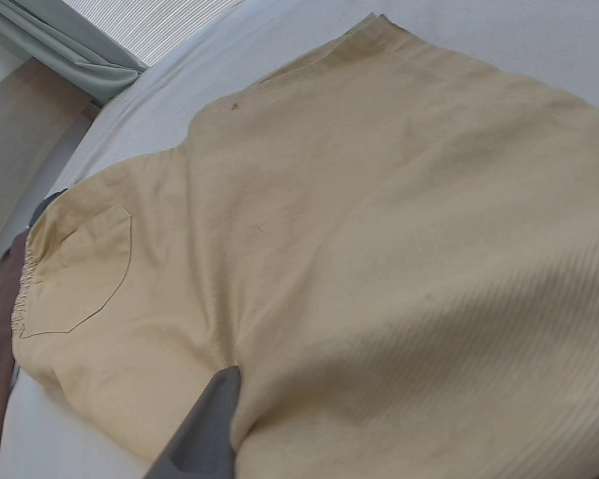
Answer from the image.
The distance between the camera and the spot at [233, 4] comes out to 734 millimeters.
In terms of distance to the camera, between the spot at [78, 226] and the spot at [181, 246] the larger belongs to the spot at [78, 226].
The distance of the spot at [181, 246] from the spot at [78, 226] is about 149 millimeters.
Looking through the camera, the spot at [60, 113] is about 786 millimeters away.
The picture puts the spot at [291, 159] at a depth of 124 millimeters.
